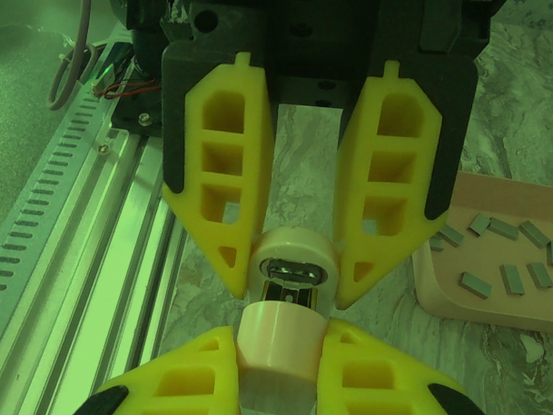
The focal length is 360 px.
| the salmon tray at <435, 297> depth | 26.5 centimetres |
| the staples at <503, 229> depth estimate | 34.0 centimetres |
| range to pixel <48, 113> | 35.5 centimetres |
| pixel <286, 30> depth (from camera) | 10.2 centimetres |
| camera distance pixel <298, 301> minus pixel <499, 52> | -44.1 centimetres |
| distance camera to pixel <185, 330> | 25.9 centimetres |
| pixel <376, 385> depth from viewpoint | 6.7 centimetres |
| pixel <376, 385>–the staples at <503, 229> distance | 33.9 centimetres |
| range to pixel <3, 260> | 27.0 centimetres |
